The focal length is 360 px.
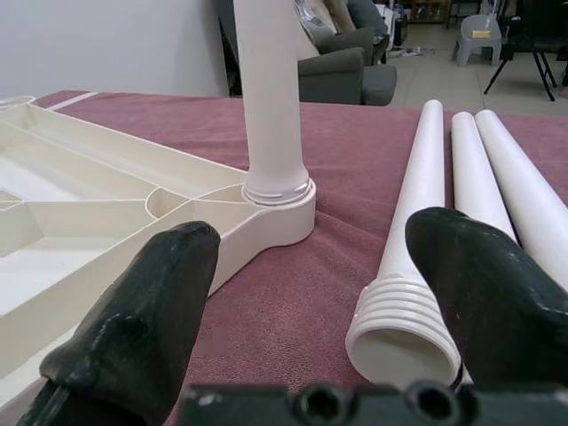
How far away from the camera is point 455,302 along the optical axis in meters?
0.081

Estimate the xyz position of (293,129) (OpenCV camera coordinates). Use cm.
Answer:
(0.6, -5.4, 24.4)

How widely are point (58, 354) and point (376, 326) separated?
112 millimetres

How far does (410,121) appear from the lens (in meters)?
0.462

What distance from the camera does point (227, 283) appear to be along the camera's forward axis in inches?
9.19

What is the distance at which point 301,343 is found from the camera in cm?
19.0

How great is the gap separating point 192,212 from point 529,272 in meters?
0.227

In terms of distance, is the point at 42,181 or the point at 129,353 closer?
the point at 129,353

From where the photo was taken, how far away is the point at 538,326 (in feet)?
0.198

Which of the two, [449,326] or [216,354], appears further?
[216,354]

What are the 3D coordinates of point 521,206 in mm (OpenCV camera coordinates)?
(167, -2, 253)

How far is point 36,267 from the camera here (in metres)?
0.242

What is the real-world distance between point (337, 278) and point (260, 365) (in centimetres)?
7.8

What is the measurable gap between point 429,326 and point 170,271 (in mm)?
105

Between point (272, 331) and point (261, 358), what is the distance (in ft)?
0.058

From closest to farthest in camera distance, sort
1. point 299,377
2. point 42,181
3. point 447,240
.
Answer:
point 447,240, point 299,377, point 42,181

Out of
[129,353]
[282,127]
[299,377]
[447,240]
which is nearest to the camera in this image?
[129,353]

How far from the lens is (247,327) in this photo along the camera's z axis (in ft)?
0.661

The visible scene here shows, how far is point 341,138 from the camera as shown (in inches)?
17.16

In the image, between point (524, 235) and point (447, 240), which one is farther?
point (524, 235)

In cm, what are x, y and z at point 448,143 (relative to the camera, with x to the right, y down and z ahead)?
(17.6, -7.1, 38.6)

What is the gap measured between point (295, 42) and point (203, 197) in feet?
0.408

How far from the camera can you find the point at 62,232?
26.9 cm
